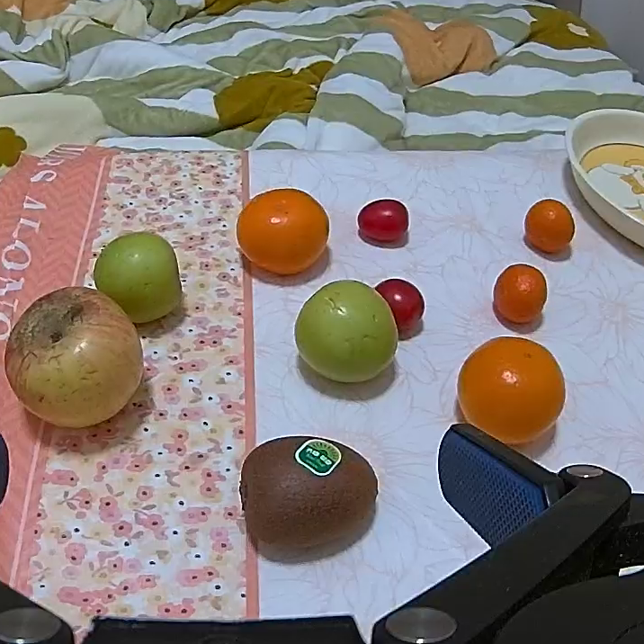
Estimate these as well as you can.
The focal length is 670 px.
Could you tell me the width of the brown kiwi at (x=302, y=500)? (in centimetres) about 6.1 cm
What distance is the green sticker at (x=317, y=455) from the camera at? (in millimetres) about 288 mm
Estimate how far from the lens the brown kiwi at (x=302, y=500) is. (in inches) about 10.9 in
